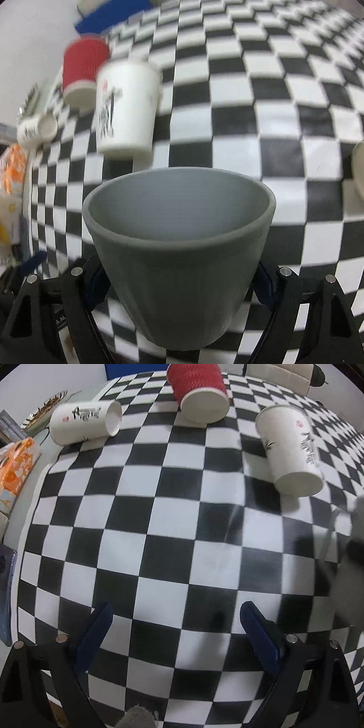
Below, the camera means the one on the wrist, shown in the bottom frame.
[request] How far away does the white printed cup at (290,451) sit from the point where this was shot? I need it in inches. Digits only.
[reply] 4.7
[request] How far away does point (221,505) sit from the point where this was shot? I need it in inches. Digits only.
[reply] 6.5
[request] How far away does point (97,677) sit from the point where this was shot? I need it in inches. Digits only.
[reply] 4.9
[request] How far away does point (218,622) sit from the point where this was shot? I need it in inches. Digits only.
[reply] 5.5
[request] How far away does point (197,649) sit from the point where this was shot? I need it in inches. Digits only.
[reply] 5.2
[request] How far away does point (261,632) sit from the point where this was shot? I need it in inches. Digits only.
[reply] 3.1
